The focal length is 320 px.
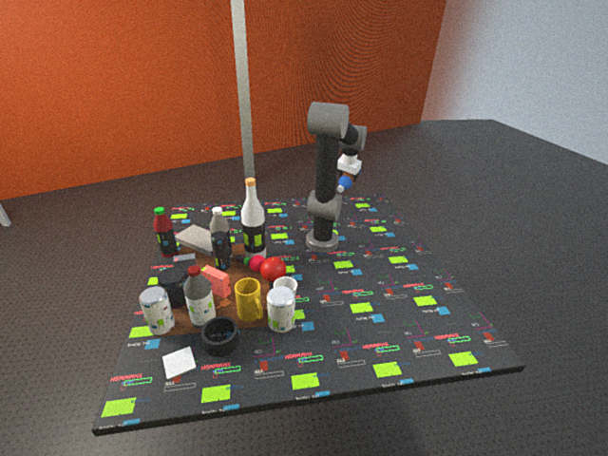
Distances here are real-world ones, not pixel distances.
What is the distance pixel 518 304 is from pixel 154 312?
2.010m

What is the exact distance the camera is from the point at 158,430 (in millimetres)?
1284

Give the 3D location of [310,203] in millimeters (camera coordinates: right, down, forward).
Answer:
(22, -84, 1120)

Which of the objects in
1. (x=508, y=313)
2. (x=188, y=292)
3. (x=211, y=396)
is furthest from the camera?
(x=508, y=313)

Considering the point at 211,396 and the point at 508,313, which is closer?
the point at 211,396

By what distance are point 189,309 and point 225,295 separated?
0.146m

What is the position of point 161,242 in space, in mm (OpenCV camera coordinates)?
(-496, 51, 1115)

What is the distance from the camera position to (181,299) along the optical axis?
3.072 ft

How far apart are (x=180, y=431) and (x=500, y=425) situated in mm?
1312

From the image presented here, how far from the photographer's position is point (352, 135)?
117.6cm

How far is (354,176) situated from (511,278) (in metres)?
1.440

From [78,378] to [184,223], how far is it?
0.885 m

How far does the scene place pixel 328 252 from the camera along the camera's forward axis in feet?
3.918

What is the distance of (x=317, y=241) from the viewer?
1.198 metres

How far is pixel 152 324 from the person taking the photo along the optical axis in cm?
84.1

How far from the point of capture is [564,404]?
141.8cm

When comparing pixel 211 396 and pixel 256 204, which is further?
pixel 256 204

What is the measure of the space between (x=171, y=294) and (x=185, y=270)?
12.7 cm

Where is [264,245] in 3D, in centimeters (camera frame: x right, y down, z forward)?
(-13.9, 6.2, 113.1)

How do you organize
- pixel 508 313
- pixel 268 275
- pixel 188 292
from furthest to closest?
pixel 508 313
pixel 268 275
pixel 188 292

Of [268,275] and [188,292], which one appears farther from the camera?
[268,275]

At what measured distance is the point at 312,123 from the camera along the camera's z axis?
3.095ft

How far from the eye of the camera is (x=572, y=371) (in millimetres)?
1552
